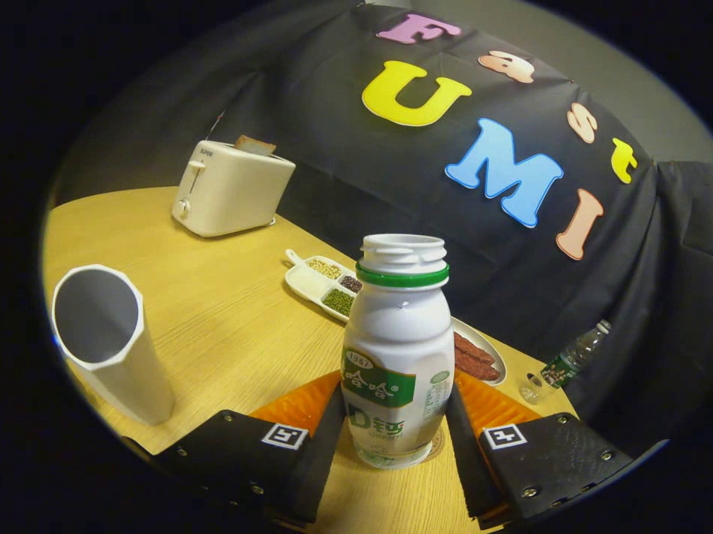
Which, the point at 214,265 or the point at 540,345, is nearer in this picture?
the point at 214,265

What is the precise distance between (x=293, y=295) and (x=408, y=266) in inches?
12.04

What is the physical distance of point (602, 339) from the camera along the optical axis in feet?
0.778

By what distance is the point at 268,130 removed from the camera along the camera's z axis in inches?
28.45

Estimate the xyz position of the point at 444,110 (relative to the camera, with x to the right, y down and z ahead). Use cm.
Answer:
(24.7, -57.9, 58.5)

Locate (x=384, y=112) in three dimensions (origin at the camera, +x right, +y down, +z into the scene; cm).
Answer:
(6.1, -57.3, 63.2)

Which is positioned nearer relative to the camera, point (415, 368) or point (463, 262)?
point (415, 368)

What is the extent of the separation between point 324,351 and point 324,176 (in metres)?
0.638

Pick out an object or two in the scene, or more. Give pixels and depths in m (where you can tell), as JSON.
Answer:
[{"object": "white cup", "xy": [108, 341]}, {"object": "bottle", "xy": [398, 356], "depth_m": 0.088}, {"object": "wooden table", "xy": [231, 319], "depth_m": 0.261}]

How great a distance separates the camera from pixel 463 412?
82 millimetres

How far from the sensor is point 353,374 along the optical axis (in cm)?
10.0

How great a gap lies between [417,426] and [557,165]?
899 mm

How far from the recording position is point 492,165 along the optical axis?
0.598 m

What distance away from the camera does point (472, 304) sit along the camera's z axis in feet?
2.381

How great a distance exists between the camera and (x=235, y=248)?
0.426 m

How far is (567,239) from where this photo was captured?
0.587 metres

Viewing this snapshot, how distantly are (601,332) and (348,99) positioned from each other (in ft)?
3.278

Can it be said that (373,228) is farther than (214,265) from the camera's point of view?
Yes
